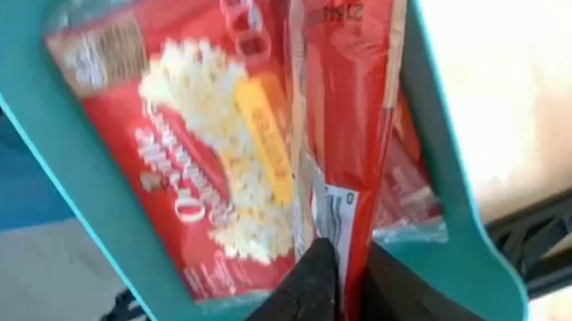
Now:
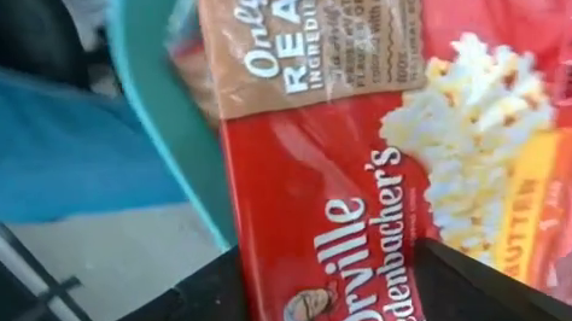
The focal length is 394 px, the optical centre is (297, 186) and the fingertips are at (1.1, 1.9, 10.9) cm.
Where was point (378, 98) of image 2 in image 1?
[132, 81]
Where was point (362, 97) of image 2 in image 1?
[126, 82]
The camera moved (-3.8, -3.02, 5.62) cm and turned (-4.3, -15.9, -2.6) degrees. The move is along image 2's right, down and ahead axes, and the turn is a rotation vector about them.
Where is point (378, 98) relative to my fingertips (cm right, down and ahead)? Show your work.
Match in image 1: (132, 81)
Lens distortion: small
Without the rotation = (132, 81) rotated by (4.3, 15.9, 2.6) degrees = (253, 52)
Shift in x = 253 - 378 = -125 px
Pixels from centre = 253 - 297 = -44 px
Depth = (focal length * move right - pixels from centre * move ahead) / shift = (394 * (-3.8) - (-44) * 5.62) / (-125) = (-1497.2 - (-247.28)) / (-125) = -1249.92 / (-125) = 10.0 cm
Right of the camera = (x - centre x) * depth / focal length = (378 - 297) * 10.0 / 394 = 2.1 cm
Down from the camera = (y - centre y) * depth / focal length = (98 - 186) * 10.0 / 394 = -2.2 cm
From the fingertips = (right, down, depth) - fingertips = (2.1, -2.2, 10.0) - (1.1, 1.9, 10.9) = (1.0, -4.1, -0.9) cm
Between the fingers? no
